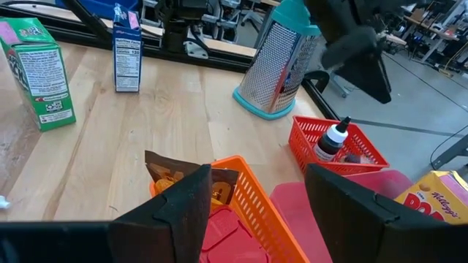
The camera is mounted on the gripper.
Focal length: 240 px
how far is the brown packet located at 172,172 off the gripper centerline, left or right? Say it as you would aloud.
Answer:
six centimetres to the left
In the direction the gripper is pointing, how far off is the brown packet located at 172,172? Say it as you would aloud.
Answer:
eight centimetres
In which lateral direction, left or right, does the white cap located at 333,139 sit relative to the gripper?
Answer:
right
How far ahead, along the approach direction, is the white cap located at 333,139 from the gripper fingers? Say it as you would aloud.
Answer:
twenty-three centimetres
